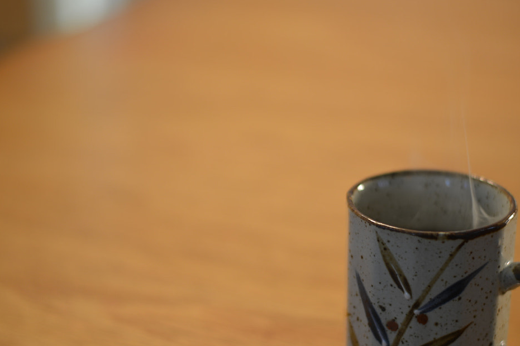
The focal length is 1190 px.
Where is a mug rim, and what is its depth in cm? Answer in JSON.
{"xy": [435, 233], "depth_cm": 53.1}
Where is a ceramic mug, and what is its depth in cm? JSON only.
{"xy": [439, 307], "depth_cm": 54.3}
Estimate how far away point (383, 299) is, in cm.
55.3
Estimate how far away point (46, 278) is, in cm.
75.0
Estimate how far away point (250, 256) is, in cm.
77.8
